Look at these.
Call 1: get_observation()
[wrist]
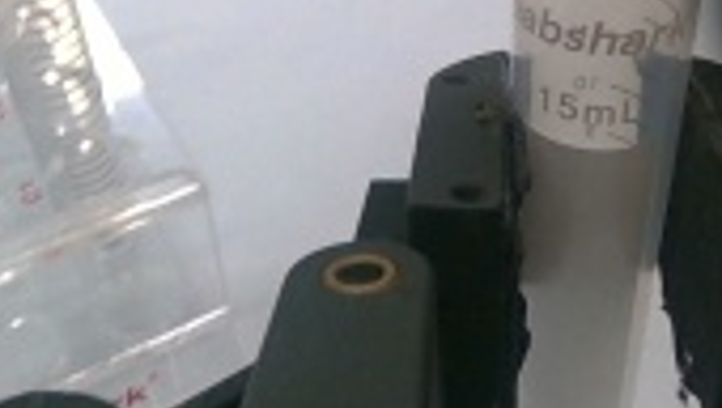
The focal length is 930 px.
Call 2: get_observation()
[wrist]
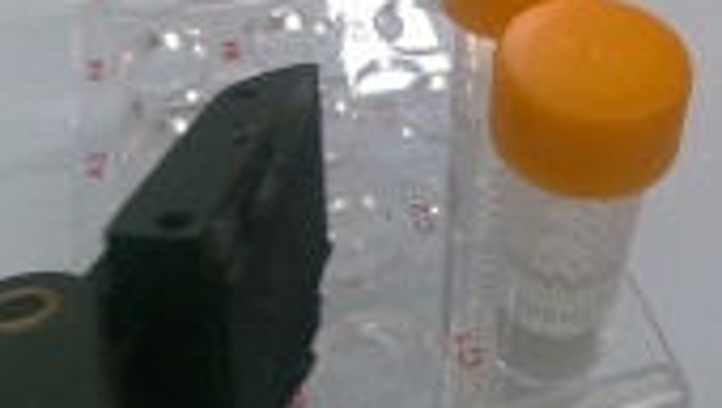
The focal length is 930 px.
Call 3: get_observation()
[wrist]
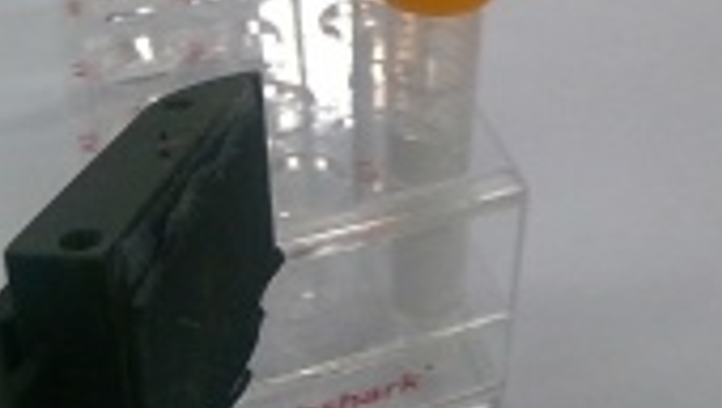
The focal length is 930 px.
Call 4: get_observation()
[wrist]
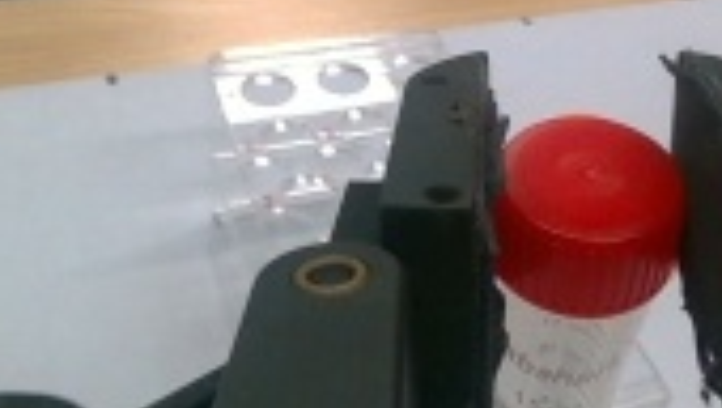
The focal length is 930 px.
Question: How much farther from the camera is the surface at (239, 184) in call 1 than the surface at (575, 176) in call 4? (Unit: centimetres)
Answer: 17.7 cm

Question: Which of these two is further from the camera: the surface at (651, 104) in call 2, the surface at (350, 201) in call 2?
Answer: The surface at (350, 201) in call 2

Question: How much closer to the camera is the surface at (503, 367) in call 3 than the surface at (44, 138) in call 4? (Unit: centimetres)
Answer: 16.6 cm

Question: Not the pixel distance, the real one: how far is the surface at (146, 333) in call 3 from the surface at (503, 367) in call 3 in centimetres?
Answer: About 14.6 cm

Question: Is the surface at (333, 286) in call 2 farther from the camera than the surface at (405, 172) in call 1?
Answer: No

